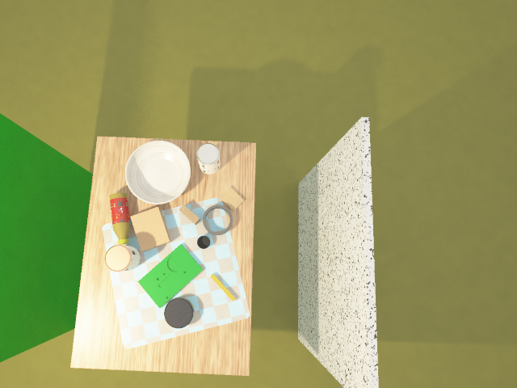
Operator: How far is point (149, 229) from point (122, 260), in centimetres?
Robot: 13.0 centimetres
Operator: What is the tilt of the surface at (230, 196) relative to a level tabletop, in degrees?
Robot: 0 deg
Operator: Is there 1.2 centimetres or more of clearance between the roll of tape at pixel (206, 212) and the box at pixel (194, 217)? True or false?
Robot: false
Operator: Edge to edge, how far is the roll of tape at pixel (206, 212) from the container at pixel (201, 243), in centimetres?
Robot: 1.4 centimetres
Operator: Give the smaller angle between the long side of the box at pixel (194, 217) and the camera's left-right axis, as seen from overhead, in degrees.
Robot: 41 deg
